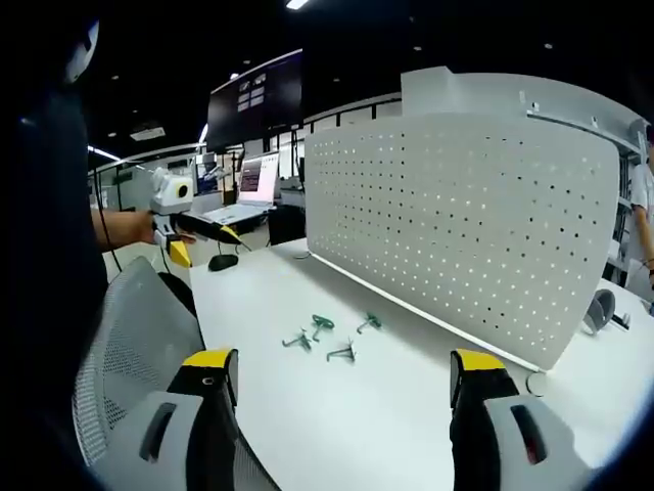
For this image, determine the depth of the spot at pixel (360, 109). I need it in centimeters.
374.6 centimeters
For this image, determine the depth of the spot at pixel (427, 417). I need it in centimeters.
19.3 centimeters
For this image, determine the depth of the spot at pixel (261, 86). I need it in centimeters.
64.2 centimeters
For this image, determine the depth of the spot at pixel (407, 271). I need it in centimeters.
40.6 centimeters
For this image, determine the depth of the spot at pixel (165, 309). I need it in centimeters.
27.7 centimeters
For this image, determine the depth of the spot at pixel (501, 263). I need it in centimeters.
25.6 centimeters
